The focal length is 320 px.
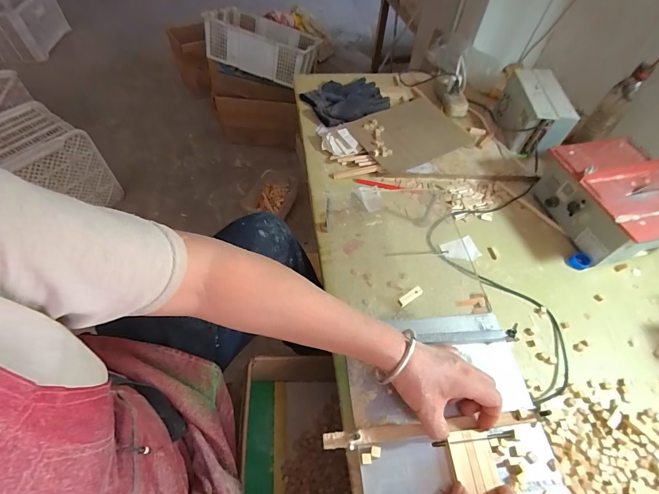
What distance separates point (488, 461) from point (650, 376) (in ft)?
1.255

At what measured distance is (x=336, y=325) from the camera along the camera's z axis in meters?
0.329

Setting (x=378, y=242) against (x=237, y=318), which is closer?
(x=237, y=318)

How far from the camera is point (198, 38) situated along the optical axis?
145.7cm

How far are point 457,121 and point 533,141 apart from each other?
18.1cm

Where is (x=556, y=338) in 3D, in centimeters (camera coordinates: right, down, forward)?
(38.7, 15.6, 55.3)

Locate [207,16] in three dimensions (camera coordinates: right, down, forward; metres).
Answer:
(-0.440, -0.828, 1.164)

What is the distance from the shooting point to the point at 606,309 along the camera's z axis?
1.939 feet

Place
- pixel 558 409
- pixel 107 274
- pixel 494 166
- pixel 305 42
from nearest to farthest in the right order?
pixel 107 274 < pixel 558 409 < pixel 494 166 < pixel 305 42

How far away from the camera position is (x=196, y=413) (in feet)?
1.349

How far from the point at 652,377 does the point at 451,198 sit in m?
0.446

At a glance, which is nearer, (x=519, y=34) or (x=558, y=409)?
(x=558, y=409)

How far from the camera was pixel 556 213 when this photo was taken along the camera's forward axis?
0.684 metres

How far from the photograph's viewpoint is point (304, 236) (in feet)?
4.591

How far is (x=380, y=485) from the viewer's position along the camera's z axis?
1.137 feet

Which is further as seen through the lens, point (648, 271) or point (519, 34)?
point (519, 34)

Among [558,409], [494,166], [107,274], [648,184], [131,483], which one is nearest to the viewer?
[107,274]

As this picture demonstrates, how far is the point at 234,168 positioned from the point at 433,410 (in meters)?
1.553

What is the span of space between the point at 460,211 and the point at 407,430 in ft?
1.551

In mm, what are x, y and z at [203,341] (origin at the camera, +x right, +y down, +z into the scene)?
(-179, 134, 460)

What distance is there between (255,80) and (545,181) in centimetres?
113.3

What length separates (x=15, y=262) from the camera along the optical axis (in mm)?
193

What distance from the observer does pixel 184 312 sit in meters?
0.319
